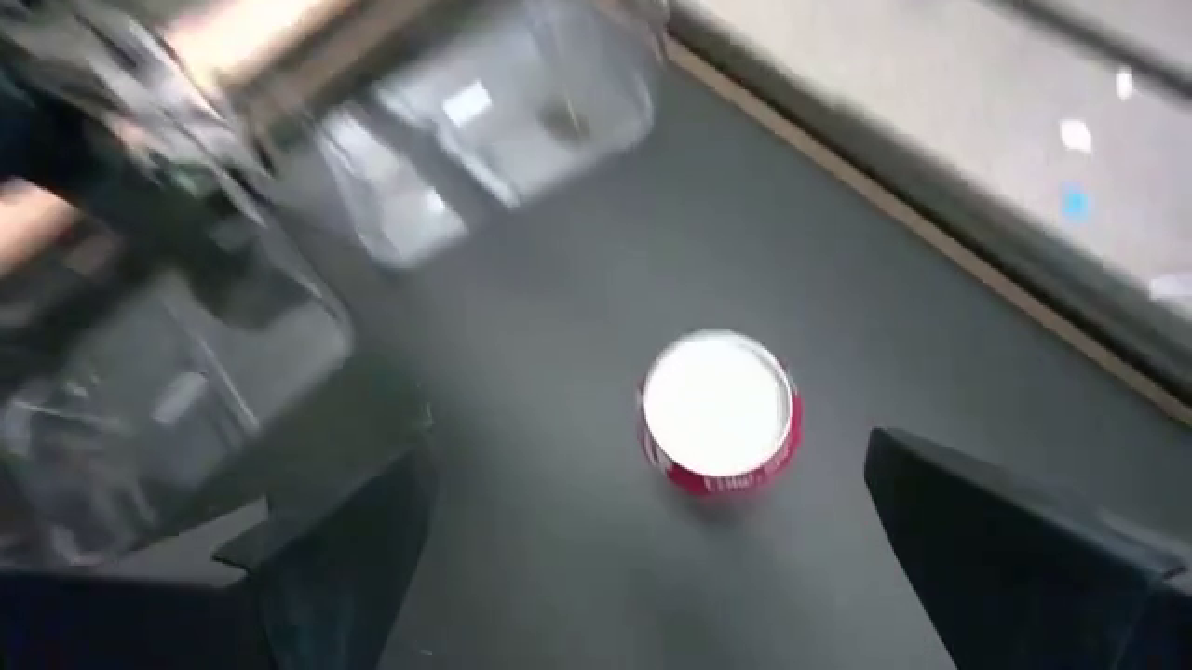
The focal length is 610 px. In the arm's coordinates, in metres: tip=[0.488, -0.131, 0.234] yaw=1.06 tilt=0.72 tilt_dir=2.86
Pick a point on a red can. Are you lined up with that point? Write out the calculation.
Red can: pixel (717, 393)
Going straight down, the gripper lands at: (704, 513)
Gap right in the image ≈ 0.012 m
Gap up in the image ≈ 0.036 m
Image right, in the arm's axes = (cos(yaw), sin(yaw)) = (cos(1.06), sin(1.06)) = (0.489, 0.872)
Image up, in the arm's axes = (-sin(yaw), cos(yaw)) = (-0.872, 0.489)
Move = gap right · image right + gap up · image up = 0.012 · (0.489, 0.872) + 0.036 · (-0.872, 0.489) = (-0.026, 0.028) m
Goal = tip + move = (0.488, -0.131) + (-0.026, 0.028) = (0.462, -0.103) m
Distance to move = √((-0.026)² + 0.028²) = 0.038 m
Lined up (within 0.02 m)? 0.038 ≥ 0.02, so no
